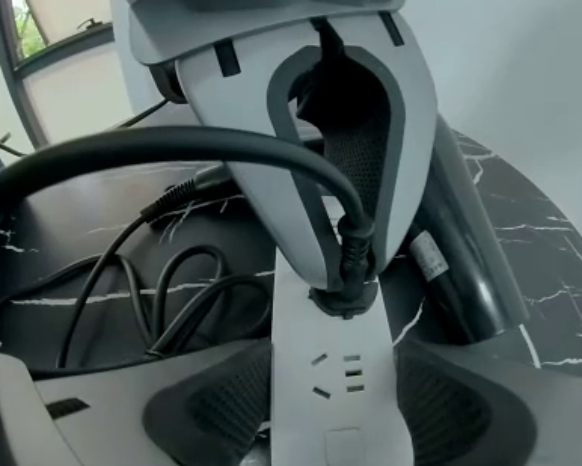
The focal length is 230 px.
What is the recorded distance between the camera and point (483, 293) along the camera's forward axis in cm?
8.9

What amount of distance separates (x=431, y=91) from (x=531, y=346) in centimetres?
18.8

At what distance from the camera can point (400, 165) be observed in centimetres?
9.3

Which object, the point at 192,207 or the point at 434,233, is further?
the point at 192,207

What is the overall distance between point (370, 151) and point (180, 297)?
138 millimetres

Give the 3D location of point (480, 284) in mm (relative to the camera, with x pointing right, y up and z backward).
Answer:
(96, -28, -91)

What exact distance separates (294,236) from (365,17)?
0.107m

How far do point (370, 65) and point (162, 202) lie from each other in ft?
0.576

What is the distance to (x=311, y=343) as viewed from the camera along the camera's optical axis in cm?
7.5

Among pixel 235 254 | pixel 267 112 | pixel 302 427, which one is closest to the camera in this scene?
pixel 302 427

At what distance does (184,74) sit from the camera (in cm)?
7.3

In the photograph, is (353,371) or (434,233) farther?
(434,233)

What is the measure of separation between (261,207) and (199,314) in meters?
0.074

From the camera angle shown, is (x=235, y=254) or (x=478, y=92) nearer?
(x=235, y=254)

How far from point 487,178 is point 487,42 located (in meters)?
0.342

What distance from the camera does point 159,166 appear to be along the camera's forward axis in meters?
0.229

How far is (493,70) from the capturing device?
0.894ft

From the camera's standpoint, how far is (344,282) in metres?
0.095

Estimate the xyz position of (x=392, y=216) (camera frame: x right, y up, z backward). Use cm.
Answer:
(4.7, 0.8, -9.8)

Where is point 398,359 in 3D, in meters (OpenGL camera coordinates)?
(0.034, -0.043, -0.064)

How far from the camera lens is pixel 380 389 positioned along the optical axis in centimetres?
6.2

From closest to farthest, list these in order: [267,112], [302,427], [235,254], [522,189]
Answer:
[302,427] → [267,112] → [235,254] → [522,189]

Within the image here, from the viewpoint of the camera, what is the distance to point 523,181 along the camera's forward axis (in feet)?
0.756
